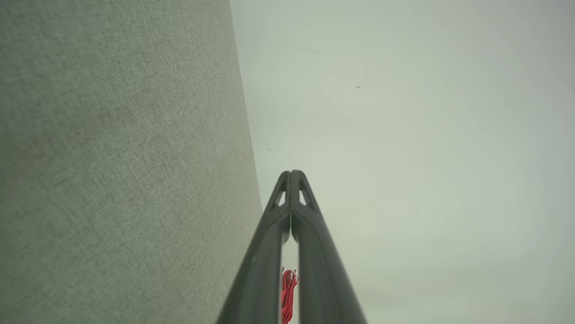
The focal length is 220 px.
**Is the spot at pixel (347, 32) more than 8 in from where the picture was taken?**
yes

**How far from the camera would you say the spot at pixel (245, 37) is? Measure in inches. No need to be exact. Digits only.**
19

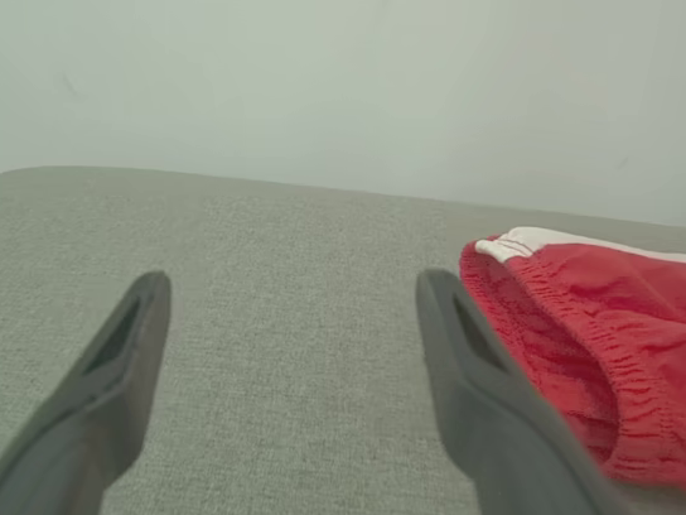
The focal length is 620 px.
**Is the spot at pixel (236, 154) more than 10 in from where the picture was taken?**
yes

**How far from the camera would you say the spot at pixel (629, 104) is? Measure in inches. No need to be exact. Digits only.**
25

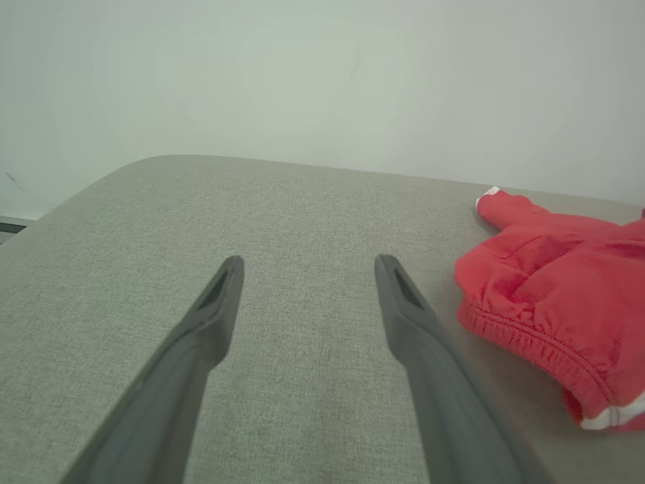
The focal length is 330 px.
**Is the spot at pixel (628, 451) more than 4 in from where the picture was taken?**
yes

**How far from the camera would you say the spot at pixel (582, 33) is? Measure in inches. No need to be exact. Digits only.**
21

